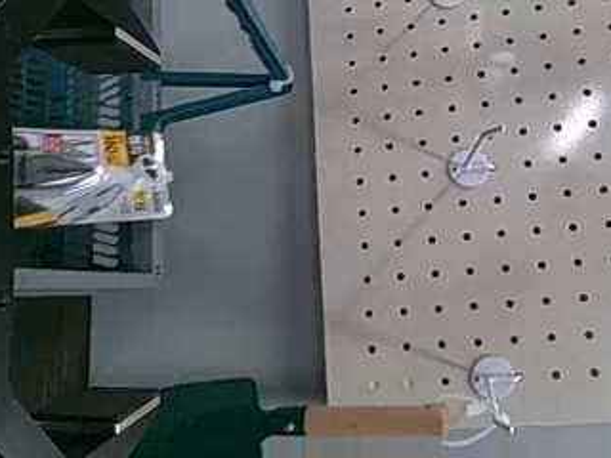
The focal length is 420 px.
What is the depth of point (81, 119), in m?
0.323
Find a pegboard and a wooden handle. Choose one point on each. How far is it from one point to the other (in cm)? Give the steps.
Pegboard: pixel (579, 270), depth: about 33.2 cm
Wooden handle: pixel (352, 422), depth: about 25.3 cm
Offset across the image: about 20.0 cm
Depth offset = 33.2 - 25.3 = 7.9 cm
Straight-line distance = sqrt(offset across the image^2 + depth offset^2) = sqrt(20.0^2 + 7.9^2) = 21.5 cm
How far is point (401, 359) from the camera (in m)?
0.339
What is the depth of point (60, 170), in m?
0.266
